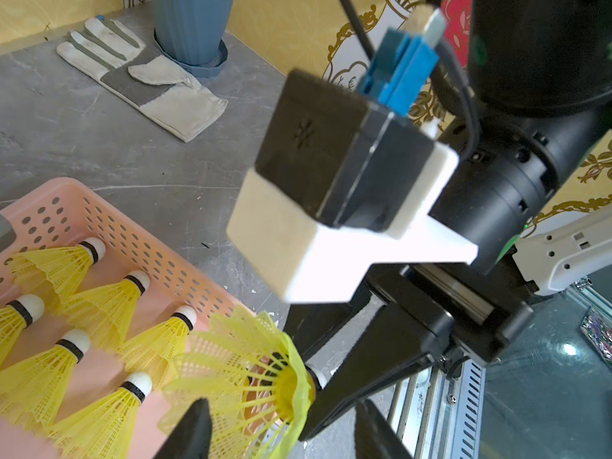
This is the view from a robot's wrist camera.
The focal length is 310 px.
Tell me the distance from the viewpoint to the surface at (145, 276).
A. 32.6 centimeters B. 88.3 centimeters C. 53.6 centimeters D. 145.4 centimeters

A.

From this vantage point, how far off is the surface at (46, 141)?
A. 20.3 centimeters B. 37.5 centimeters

B.

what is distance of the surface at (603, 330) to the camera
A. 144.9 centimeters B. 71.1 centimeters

B.

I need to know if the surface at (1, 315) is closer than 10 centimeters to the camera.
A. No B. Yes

A.

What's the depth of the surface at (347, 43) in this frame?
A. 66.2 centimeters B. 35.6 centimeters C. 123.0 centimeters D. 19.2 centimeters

A.

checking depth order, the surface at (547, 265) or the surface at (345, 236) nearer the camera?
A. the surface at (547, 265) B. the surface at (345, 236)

B.

